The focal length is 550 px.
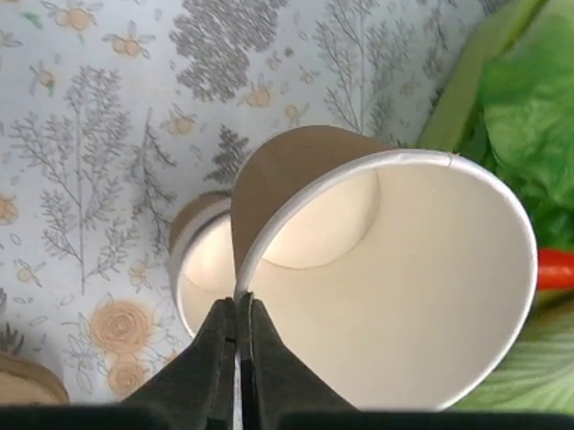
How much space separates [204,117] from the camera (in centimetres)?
38.6

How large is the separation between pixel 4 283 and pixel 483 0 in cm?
41.1

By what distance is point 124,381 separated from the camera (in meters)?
0.402

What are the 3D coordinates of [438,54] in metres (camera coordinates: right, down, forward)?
(0.115, -0.123, 0.439)

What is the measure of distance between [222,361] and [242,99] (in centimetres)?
31.5

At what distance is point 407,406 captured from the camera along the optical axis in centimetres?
16.8

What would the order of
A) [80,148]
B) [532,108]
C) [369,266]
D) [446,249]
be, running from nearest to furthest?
[446,249]
[369,266]
[532,108]
[80,148]

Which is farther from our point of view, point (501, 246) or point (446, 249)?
point (446, 249)

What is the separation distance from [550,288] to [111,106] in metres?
0.322

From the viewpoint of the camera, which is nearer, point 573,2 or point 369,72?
point 573,2

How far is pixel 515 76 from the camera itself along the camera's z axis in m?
0.309

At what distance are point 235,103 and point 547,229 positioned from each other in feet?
0.726

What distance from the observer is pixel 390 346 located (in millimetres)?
191

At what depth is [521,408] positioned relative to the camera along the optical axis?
0.342m

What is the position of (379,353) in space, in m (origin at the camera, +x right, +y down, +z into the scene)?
(0.031, 0.047, 0.190)

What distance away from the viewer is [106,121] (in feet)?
1.194

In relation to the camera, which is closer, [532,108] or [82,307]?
[532,108]

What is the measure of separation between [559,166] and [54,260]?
31.5 centimetres

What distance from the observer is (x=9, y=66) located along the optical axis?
338mm

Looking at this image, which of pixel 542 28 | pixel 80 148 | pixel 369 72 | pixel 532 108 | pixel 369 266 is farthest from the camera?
pixel 369 72

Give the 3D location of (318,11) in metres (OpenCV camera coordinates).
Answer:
(0.022, -0.144, 0.400)

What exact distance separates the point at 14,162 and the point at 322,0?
0.239 m

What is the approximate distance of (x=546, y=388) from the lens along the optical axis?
0.344 m
